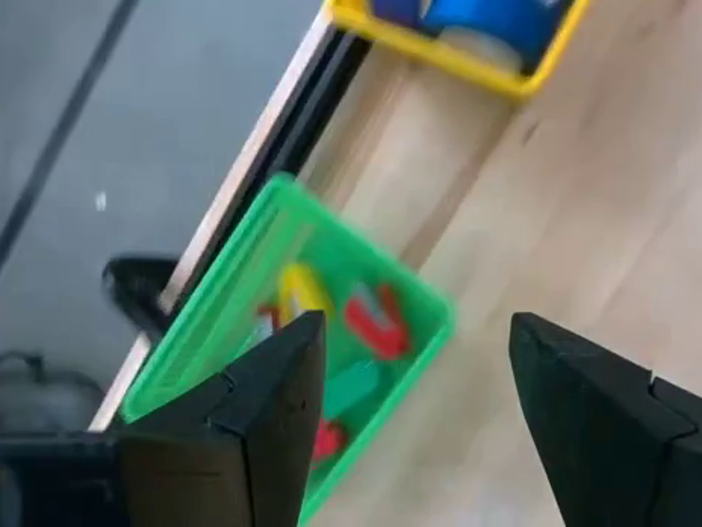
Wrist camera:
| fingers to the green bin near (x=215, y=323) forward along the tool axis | 13.9 cm |
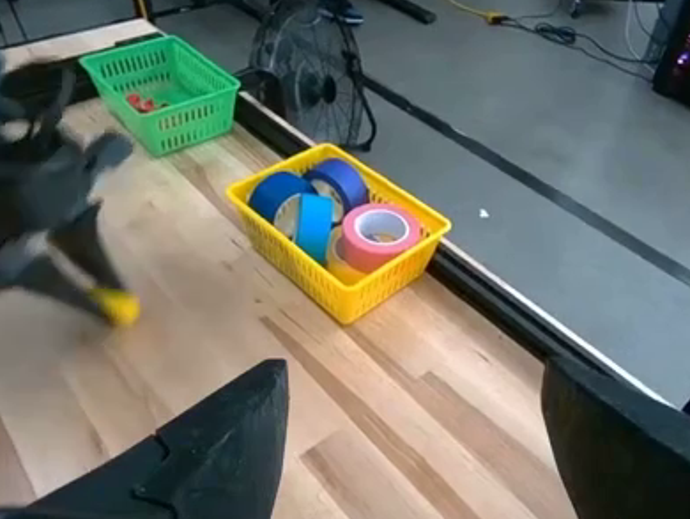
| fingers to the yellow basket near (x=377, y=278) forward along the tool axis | 29.0 cm |
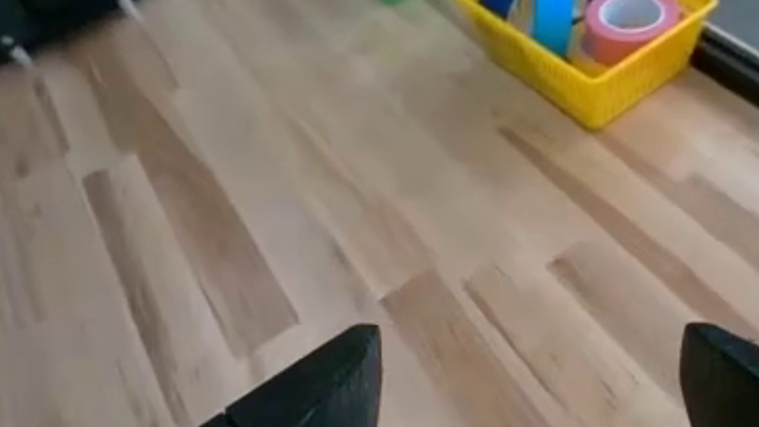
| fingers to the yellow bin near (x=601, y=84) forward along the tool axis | 31.7 cm |
